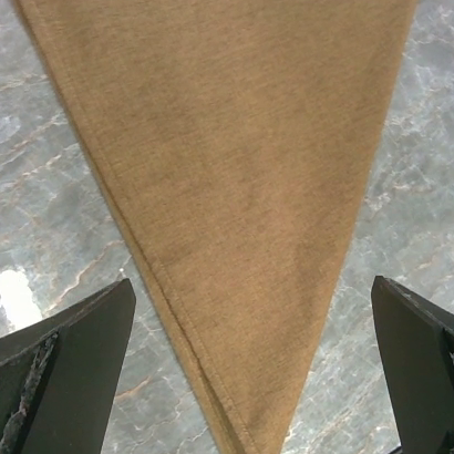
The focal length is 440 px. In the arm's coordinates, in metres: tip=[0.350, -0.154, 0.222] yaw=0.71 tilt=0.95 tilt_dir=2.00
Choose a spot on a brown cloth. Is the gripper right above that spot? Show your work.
Brown cloth: pixel (224, 92)
Spot straight below the gripper: (159, 263)
Offset right in the image: about 0.053 m
Offset up in the image: about 0.142 m
Image right, in the arm's axes = (cos(yaw), sin(yaw)) = (cos(0.71), sin(0.71)) = (0.758, 0.652)
Image up, in the arm's axes = (-sin(yaw), cos(yaw)) = (-0.652, 0.758)
Move = offset right * image right + offset up * image up = 0.053 * (0.758, 0.652) + 0.142 * (-0.652, 0.758) = (-0.052, 0.142) m
New position = tip + move = (0.350, -0.154) + (-0.052, 0.142) = (0.298, -0.012) m
Distance to move = sqrt((-0.052)^2 + 0.142^2) = 0.151 m
Lined up (within 0.02 m)? 0.151 >= 0.02, so no
